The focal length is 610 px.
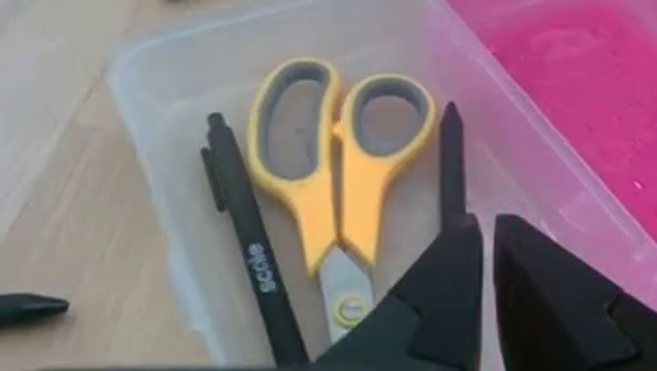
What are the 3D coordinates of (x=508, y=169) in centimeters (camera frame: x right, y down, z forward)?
(7.2, -0.6, 23.7)

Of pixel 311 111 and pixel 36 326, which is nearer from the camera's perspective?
pixel 36 326

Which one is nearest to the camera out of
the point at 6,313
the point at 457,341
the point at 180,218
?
the point at 457,341

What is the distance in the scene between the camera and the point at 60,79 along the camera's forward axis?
27.4 cm

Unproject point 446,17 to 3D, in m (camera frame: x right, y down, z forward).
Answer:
(0.049, -0.069, 0.245)

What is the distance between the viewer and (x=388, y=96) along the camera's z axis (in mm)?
260

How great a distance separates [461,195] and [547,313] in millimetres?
158

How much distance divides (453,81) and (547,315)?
18.9 cm

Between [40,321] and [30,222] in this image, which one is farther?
[30,222]

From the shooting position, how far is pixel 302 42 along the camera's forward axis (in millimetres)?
266

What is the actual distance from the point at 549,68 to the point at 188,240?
0.18 metres

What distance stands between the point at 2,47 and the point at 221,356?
175 millimetres

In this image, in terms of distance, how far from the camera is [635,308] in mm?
67

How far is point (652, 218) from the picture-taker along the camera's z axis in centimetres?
23.2

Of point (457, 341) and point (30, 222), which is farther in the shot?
point (30, 222)

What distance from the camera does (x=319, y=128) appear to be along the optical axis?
24.7cm

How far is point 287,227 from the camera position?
226 millimetres

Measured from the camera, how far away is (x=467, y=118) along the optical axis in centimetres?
24.8

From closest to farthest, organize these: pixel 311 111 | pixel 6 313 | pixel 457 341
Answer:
pixel 457 341 → pixel 6 313 → pixel 311 111

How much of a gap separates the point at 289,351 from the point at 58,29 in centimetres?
18.9

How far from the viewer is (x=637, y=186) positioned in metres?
0.24

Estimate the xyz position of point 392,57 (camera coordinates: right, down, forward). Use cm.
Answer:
(2.9, -5.8, 27.3)

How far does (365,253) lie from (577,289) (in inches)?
5.60
